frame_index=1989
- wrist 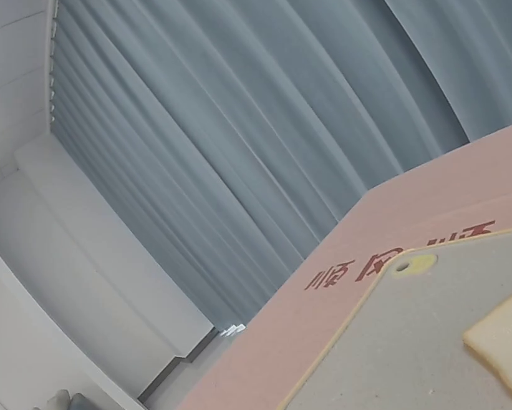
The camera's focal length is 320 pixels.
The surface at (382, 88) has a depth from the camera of 1.01 meters.
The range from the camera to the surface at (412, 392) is 0.13 meters.
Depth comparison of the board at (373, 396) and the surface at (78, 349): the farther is the surface at (78, 349).
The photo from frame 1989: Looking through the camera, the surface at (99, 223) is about 3.30 meters away.
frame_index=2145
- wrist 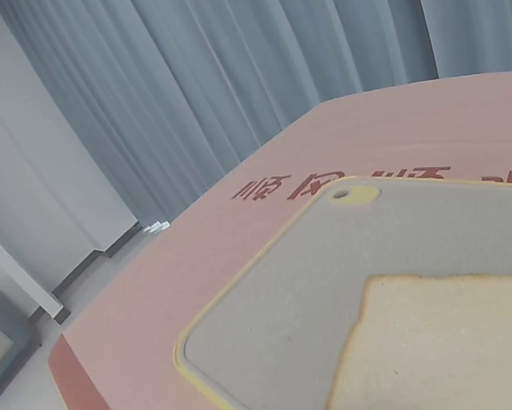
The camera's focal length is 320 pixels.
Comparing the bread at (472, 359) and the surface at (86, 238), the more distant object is the surface at (86, 238).
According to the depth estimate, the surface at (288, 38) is 1.15 meters from the camera.
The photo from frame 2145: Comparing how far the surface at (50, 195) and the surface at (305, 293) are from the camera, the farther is the surface at (50, 195).
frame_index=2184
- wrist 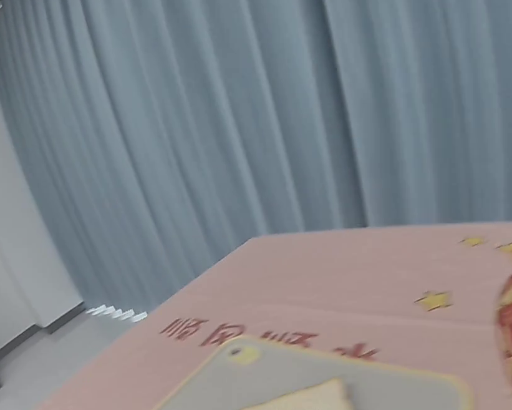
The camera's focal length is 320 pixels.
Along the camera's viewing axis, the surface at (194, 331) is 0.40 meters out.
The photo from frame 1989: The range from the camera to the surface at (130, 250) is 3.33 meters.
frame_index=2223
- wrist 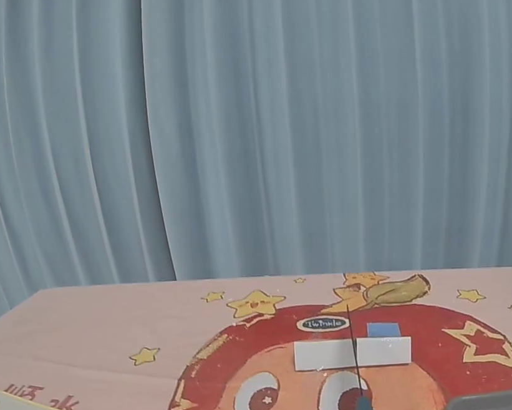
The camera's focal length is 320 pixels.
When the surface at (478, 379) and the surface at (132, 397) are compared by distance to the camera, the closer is the surface at (478, 379).
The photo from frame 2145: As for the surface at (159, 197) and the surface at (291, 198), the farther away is the surface at (159, 197).
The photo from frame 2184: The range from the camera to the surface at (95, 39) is 1.64 meters.
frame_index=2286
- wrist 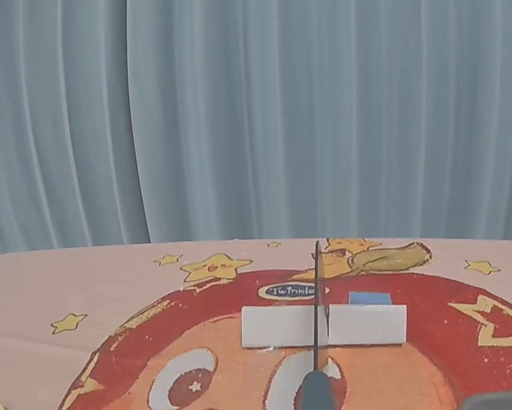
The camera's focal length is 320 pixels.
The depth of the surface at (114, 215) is 1.08 meters.
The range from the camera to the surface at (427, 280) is 0.28 meters.
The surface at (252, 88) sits 0.95 meters from the camera.
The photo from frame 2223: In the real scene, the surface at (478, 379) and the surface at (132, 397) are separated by 0.34 meters, point to point.
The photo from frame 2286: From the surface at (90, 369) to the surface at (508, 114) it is 1.06 meters.
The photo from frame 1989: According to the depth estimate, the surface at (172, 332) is 3.21 meters from the camera.
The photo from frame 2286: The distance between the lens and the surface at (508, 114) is 0.75 meters.
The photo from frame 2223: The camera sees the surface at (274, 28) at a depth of 0.94 meters.
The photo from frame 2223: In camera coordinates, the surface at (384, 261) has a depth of 0.98 meters.
